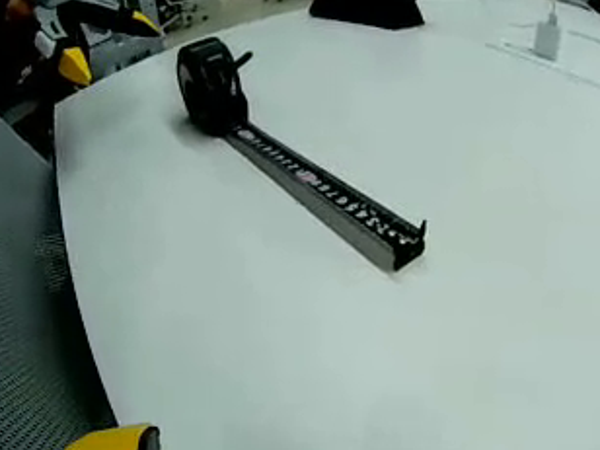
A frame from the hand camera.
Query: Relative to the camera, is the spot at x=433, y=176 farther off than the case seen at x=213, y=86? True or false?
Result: false
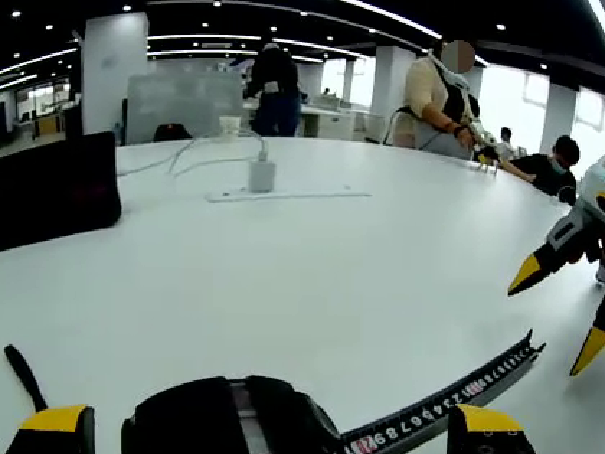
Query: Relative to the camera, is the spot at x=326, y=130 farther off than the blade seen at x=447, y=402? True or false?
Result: true
